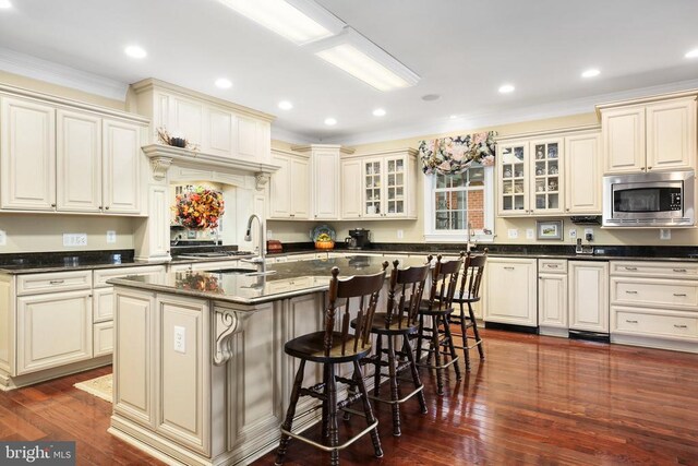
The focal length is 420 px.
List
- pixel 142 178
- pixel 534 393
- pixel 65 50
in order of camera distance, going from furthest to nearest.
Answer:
pixel 142 178 → pixel 65 50 → pixel 534 393

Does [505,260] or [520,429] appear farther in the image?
[505,260]

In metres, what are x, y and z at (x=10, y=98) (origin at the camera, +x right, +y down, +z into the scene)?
(-2.78, -1.10, 3.47)

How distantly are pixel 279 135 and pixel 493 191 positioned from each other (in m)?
3.28

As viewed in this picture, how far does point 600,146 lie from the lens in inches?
189

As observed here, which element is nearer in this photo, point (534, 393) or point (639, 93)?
point (534, 393)

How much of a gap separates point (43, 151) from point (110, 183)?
0.61 metres

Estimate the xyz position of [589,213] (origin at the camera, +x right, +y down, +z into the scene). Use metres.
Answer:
(2.80, -0.23, 4.91)

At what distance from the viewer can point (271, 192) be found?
6016 millimetres

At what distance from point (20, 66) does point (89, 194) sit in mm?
1258

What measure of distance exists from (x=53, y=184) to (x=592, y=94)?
5736mm

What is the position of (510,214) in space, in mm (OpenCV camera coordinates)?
(2050, -235, 5344)

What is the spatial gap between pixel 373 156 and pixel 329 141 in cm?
115

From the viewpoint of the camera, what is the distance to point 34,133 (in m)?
3.62

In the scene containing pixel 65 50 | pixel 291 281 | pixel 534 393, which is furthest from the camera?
pixel 65 50

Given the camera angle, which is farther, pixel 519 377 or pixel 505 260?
pixel 505 260

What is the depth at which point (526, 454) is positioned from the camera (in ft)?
7.47

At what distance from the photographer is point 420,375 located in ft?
11.5

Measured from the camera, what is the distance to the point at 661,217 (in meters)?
4.41

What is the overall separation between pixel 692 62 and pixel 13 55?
6235 mm

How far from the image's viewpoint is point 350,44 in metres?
3.29

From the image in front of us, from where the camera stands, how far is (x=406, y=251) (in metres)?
6.03

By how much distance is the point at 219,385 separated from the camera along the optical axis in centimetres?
210
